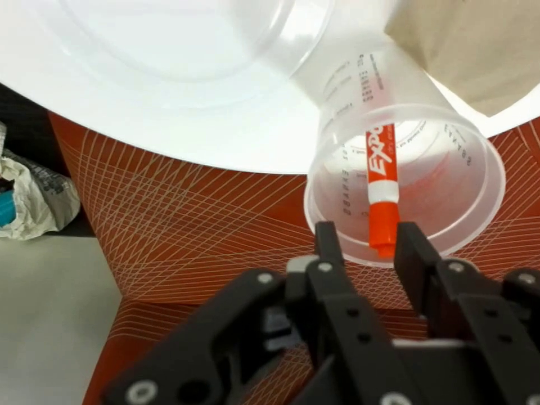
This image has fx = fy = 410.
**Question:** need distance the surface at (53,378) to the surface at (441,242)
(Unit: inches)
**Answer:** Roughly 38.4 inches.

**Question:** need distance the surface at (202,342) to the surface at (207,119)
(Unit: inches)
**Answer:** Roughly 8.8 inches.

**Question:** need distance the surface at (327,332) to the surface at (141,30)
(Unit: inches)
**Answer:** Roughly 8.9 inches.

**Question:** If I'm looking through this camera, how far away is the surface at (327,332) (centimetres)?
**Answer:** That's 9.5 centimetres.

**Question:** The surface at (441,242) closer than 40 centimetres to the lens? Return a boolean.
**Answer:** True

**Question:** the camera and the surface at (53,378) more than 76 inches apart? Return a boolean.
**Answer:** False

